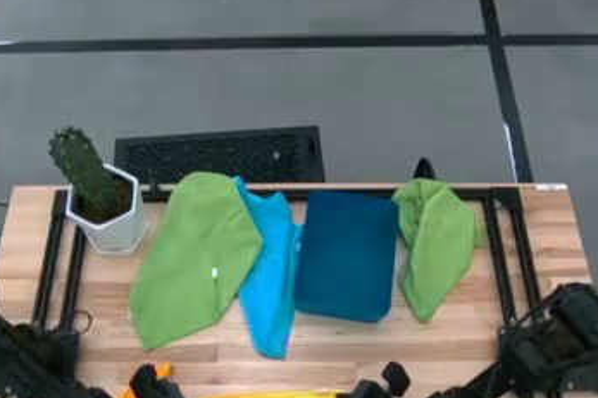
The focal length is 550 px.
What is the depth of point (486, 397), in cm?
73.1
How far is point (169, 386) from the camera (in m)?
0.854
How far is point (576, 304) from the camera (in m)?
0.663
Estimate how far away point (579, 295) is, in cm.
66.4
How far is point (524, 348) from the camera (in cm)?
67.5
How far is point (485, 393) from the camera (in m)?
0.732
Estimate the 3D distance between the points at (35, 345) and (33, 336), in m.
0.014
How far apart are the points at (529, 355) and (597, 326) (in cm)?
8.3
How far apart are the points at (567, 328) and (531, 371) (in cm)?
7.0
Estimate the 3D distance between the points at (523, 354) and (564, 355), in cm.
24.8
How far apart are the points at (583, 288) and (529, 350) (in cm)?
10.2
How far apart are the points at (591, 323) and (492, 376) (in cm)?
13.7
